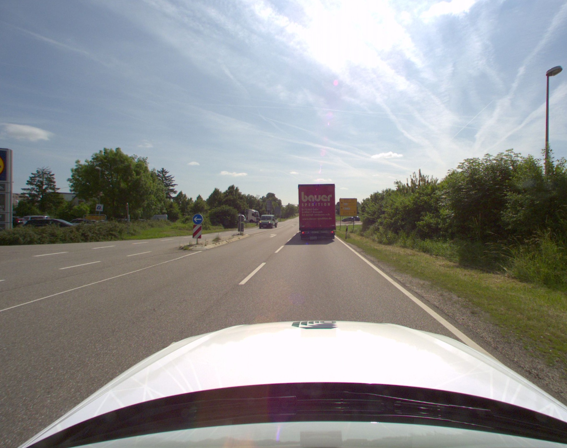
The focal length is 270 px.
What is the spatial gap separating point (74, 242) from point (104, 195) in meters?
12.3

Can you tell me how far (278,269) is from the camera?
828 centimetres

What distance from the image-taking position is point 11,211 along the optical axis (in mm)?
19561

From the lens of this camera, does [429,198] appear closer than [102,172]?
Yes

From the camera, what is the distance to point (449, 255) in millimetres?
9725

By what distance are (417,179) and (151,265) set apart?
93.1ft

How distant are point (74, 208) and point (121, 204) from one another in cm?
3915

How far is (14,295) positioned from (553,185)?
43.8 ft

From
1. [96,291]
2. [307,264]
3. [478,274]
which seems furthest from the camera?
[307,264]

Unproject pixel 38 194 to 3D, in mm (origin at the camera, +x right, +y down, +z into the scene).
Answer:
(-58710, -7048, 72170)

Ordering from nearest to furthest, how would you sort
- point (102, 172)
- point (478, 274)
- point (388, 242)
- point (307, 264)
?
point (478, 274) → point (307, 264) → point (388, 242) → point (102, 172)

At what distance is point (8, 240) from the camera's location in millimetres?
17831

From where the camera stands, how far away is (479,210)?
893 centimetres

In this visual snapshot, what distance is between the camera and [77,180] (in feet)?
88.1

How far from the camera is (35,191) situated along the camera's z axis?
72524 millimetres

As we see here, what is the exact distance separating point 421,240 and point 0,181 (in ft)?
85.8

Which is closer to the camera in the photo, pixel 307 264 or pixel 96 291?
pixel 96 291

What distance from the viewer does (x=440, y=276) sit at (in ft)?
22.4

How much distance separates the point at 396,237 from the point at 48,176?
289 ft

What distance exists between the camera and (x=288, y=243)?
17.1 metres

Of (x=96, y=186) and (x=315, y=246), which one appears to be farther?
(x=96, y=186)

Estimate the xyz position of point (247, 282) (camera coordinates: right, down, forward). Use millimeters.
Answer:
(-811, 1391, 6676)

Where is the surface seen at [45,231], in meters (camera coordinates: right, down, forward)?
(-15.51, 0.43, 19.61)
